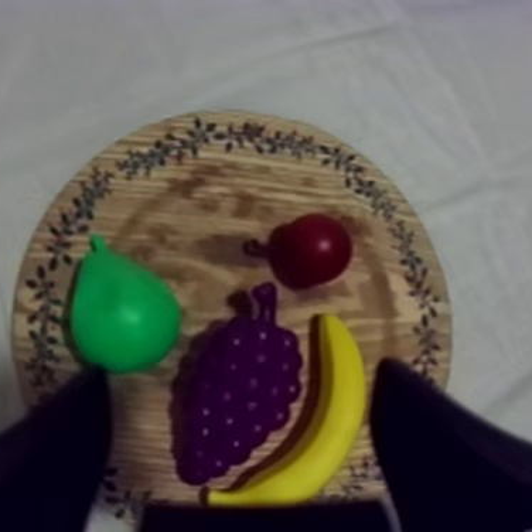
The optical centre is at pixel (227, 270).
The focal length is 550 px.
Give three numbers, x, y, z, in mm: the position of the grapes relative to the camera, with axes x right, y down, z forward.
(7, 78, 329)

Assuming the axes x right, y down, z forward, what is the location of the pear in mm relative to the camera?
(-62, 24, 316)

